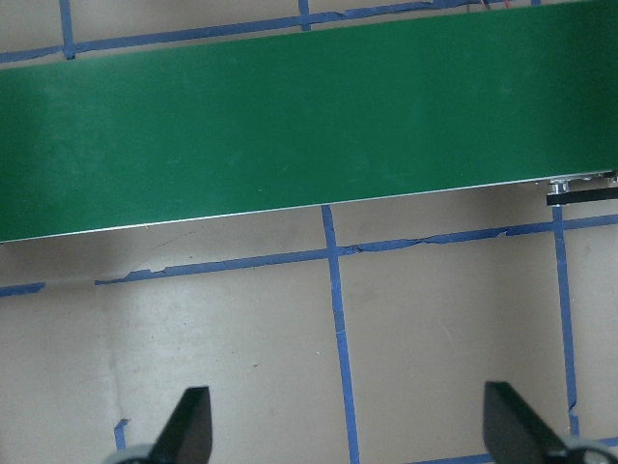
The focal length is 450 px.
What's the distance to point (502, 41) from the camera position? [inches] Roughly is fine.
16in
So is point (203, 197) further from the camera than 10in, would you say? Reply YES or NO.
YES
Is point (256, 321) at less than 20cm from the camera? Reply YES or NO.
NO
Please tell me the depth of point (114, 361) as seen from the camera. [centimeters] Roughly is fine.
48cm
